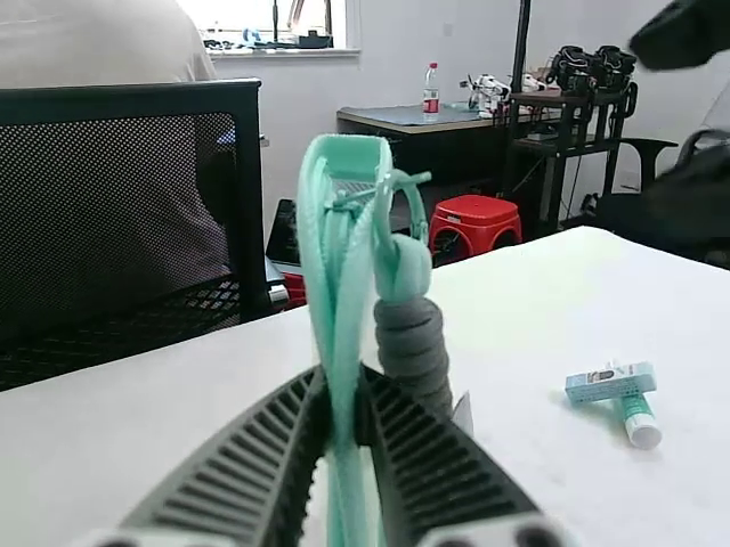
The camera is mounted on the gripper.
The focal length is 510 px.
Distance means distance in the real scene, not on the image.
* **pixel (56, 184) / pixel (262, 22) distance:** 219.4 cm
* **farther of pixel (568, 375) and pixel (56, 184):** Pixel (56, 184)
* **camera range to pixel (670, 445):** 32.8 cm
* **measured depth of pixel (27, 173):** 55.7 cm
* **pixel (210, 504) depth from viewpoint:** 8.3 cm
